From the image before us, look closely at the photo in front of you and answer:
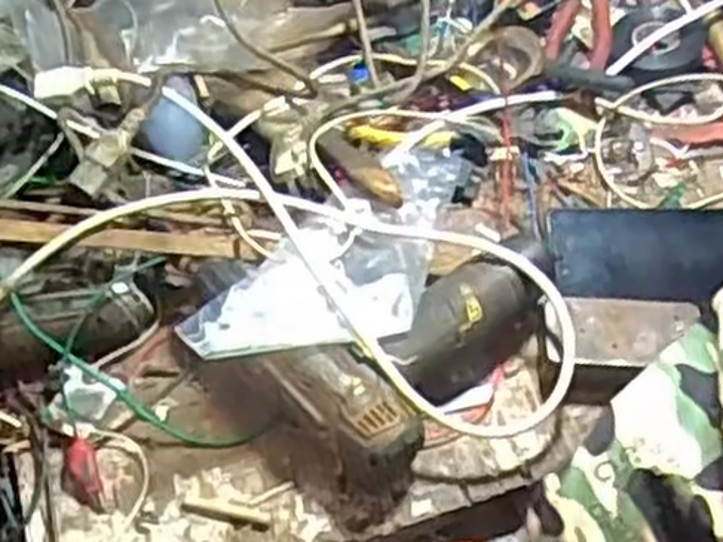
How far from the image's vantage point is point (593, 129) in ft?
2.563

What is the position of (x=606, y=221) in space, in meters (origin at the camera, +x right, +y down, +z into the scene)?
(0.169, -0.034, 0.696)

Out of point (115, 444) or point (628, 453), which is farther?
point (115, 444)

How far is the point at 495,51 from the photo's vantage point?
843 mm

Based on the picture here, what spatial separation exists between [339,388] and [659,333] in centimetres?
21.2

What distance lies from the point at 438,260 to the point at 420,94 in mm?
165

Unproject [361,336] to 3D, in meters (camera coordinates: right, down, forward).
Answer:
(0.000, 0.040, 0.618)

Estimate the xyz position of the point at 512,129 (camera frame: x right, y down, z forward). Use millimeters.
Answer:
(116, -108, 774)

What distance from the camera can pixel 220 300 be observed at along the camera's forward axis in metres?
0.603

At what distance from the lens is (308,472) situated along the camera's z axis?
625mm

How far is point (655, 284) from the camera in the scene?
0.699 m

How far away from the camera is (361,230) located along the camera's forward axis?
0.678 m

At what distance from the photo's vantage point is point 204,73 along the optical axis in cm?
81.0

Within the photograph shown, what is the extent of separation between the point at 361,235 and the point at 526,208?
0.476 ft

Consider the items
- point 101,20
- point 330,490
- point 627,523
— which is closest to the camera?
point 627,523

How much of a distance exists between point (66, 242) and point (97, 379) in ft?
0.290

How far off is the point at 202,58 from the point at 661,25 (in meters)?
0.368

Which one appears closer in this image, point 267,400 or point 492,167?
point 267,400

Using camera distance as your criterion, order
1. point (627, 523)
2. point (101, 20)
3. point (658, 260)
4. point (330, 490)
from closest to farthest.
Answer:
1. point (627, 523)
2. point (330, 490)
3. point (658, 260)
4. point (101, 20)

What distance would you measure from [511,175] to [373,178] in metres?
0.124

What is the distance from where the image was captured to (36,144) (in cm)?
77.3

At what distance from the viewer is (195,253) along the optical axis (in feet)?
2.163
